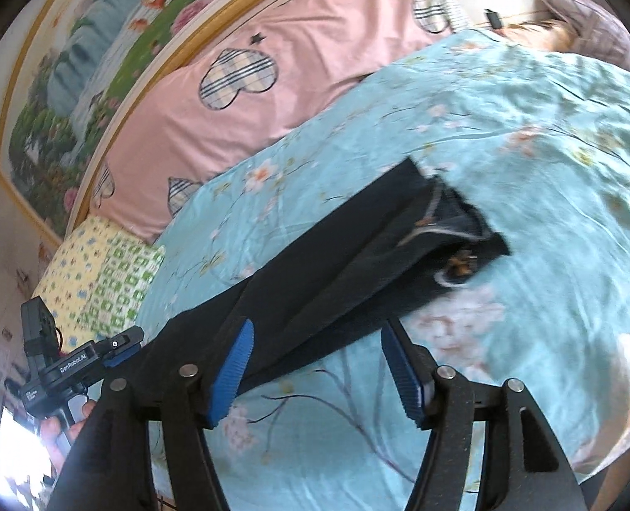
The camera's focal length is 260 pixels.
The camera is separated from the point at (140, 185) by sixty-five centimetres.
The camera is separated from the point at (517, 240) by twelve centimetres.
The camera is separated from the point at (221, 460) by seventeen centimetres.
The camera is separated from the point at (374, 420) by eleven centimetres.
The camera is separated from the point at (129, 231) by seventy-five centimetres.
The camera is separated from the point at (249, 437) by sixteen centimetres.
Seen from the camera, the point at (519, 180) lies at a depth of thirteen centimetres.
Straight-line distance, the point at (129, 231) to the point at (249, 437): eighty-nine centimetres.
